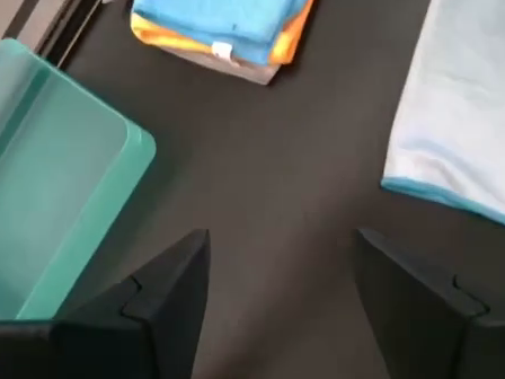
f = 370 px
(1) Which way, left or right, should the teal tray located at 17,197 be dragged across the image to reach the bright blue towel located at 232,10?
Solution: right
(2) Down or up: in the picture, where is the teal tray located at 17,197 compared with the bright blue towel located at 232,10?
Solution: down
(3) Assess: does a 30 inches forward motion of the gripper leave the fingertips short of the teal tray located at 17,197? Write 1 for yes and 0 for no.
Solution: 0
